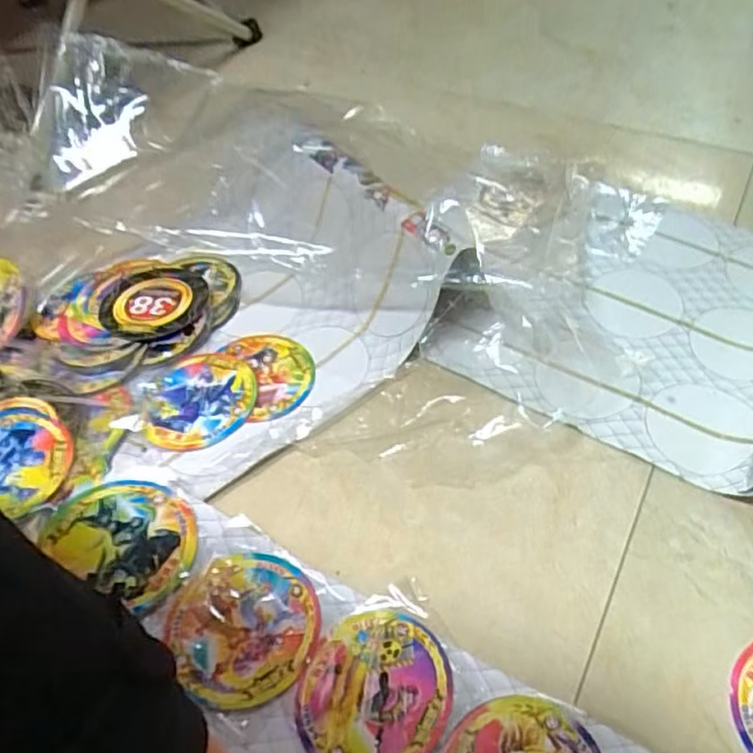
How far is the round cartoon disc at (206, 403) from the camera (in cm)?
51.2
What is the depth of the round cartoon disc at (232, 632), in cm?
40.5
